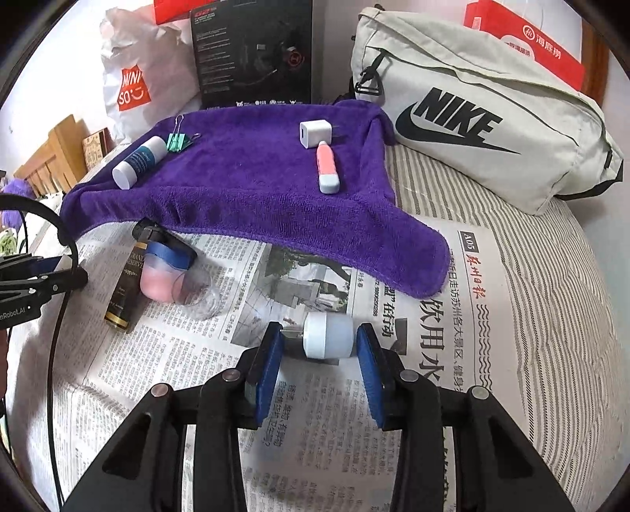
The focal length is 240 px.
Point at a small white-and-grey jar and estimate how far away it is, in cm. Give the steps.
Position in the image: (329, 335)
Endpoints: (302, 336), (354, 336)
Size in the image = 354 - 302 = 52 px
True size ~ 2.5 cm
Distance = focal length * true size / size in the image = 240 * 2.5 / 52 = 11.5 cm
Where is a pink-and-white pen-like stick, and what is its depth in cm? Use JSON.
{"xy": [328, 167], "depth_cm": 19.8}
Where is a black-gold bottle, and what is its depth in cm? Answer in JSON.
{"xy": [128, 284], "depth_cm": 12.5}
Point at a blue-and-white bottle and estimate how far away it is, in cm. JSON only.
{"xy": [139, 162], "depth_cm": 20.5}
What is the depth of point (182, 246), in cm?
14.9
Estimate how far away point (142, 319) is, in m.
0.126
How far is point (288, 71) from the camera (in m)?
0.284
